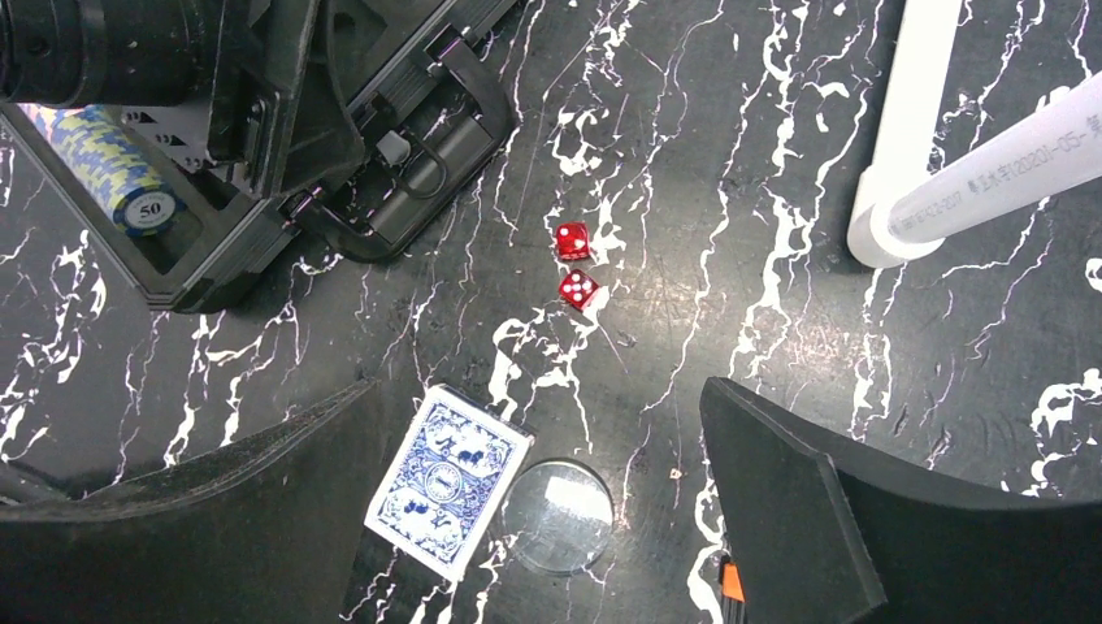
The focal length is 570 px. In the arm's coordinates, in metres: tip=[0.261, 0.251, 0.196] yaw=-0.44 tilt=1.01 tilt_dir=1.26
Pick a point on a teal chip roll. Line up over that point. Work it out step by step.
Teal chip roll: at (135, 198)
Going straight down, the gripper lands at: (608, 388)
Offset right in the image ≈ -0.260 m
Offset up in the image ≈ 0.110 m
Image right, in the arm's axes = (cos(yaw), sin(yaw)) = (cos(-0.44), sin(-0.44)) = (0.905, -0.426)
Image up, in the arm's axes = (-sin(yaw), cos(yaw)) = (0.426, 0.905)
Move = offset right × image right + offset up × image up = -0.260 × (0.905, -0.426) + 0.110 × (0.426, 0.905) = (-0.188, 0.210) m
Target = tip + move = (0.261, 0.251) + (-0.188, 0.210) = (0.073, 0.461) m
Length of the move = √((-0.188)² + 0.210²) = 0.282 m
Lined up before moving (within 0.02 m)? 0.282 ≥ 0.02, so no
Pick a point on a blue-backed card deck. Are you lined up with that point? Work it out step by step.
Blue-backed card deck: at (460, 454)
Going straight down, the gripper lands at: (608, 388)
Offset right in the image ≈ -0.082 m
Offset up in the image ≈ -0.035 m
Image right, in the arm's axes = (cos(yaw), sin(yaw)) = (cos(-0.44), sin(-0.44)) = (0.905, -0.426)
Image up, in the arm's axes = (-sin(yaw), cos(yaw)) = (0.426, 0.905)
Move = offset right × image right + offset up × image up = -0.082 × (0.905, -0.426) + (-0.035) × (0.426, 0.905) = (-0.089, 0.003) m
Target = tip + move = (0.261, 0.251) + (-0.089, 0.003) = (0.172, 0.254) m
Length of the move = √((-0.089)² + 0.003²) = 0.089 m
Lined up (within 0.02 m)? 0.089 ≥ 0.02, so no
